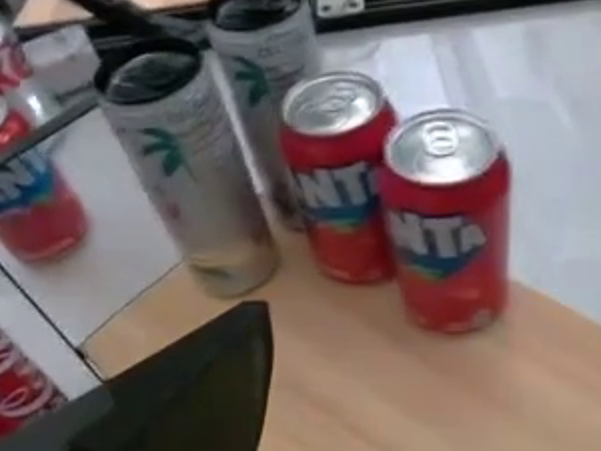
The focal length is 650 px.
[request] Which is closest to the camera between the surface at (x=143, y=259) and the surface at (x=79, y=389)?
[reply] The surface at (x=79, y=389).
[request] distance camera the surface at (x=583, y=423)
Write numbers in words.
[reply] Thirty-three centimetres.
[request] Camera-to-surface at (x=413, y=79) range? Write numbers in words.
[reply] Sixty-three centimetres.
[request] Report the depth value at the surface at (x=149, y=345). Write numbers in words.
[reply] Forty-three centimetres.
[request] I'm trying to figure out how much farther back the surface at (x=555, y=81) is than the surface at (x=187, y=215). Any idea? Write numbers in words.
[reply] Twenty-one centimetres.
